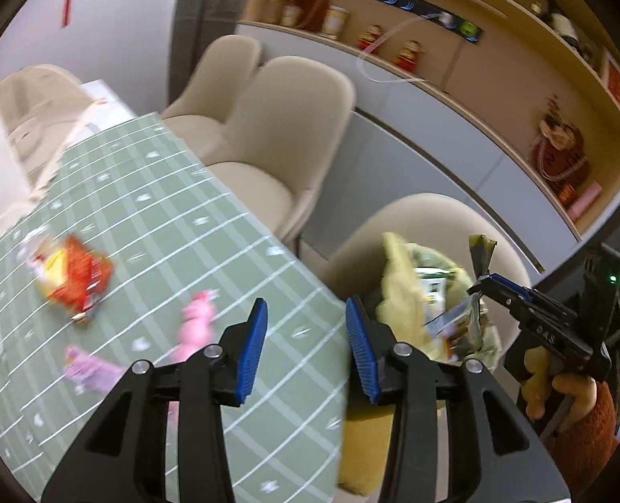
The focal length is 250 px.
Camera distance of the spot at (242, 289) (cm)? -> 26.8
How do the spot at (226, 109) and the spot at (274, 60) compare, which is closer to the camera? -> spot at (274, 60)
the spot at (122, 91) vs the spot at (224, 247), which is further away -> spot at (122, 91)
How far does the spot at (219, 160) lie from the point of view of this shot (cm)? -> 86.7
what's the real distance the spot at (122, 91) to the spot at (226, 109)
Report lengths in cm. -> 112.8
